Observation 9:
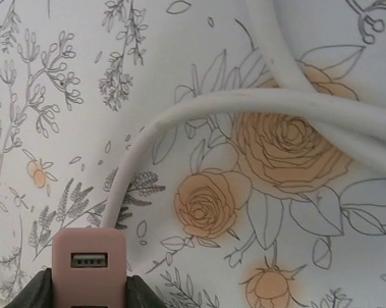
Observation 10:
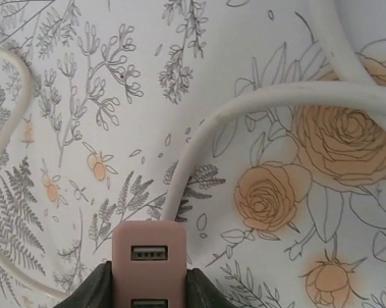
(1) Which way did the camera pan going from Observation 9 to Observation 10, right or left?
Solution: left
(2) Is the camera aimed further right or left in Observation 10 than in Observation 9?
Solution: left
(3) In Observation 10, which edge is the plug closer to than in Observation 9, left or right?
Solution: right
